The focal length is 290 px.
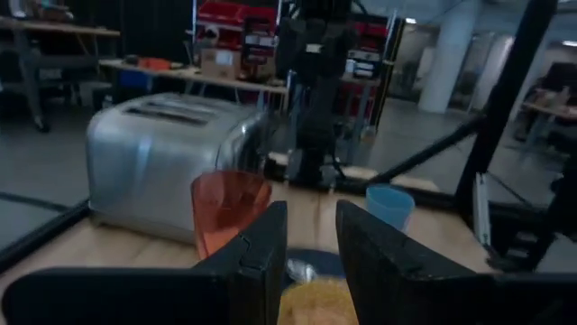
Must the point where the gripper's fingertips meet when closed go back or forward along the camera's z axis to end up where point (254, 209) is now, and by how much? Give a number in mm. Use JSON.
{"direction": "forward", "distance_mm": 217}

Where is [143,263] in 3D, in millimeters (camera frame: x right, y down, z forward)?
(-210, 140, 416)

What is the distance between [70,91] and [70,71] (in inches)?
14.95

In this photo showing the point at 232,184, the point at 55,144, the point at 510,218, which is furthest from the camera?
the point at 55,144

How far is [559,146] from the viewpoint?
15.641ft

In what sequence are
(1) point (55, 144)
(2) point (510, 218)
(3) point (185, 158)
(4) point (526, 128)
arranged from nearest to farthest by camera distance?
(3) point (185, 158)
(2) point (510, 218)
(1) point (55, 144)
(4) point (526, 128)

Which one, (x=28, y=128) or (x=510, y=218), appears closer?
(x=510, y=218)

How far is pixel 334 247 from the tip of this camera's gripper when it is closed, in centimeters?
43.1

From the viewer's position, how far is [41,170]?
2.305m

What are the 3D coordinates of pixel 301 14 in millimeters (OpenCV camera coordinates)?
(15, -196, 379)

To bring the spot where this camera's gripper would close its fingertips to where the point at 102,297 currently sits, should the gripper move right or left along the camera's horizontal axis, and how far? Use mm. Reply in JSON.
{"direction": "left", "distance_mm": 33}

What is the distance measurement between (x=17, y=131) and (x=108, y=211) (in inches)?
137.66

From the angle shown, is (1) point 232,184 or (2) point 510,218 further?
(2) point 510,218

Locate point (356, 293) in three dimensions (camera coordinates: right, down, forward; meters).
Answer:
(0.020, 0.038, 0.086)

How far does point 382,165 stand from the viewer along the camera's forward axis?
132.87 inches

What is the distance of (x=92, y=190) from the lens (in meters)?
0.455

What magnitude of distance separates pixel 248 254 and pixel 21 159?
3244mm

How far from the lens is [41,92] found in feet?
10.415

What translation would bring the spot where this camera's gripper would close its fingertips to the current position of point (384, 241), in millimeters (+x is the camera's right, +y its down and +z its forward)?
(13, 0, -37)

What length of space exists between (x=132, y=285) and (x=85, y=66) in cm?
425.3

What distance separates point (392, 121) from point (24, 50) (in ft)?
16.196

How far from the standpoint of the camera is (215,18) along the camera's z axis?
13.714 feet

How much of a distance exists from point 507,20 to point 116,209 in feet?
19.366

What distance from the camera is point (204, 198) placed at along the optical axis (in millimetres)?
316

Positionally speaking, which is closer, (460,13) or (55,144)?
(55,144)

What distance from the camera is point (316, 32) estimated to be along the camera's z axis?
36.0cm

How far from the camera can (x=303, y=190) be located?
0.704 meters
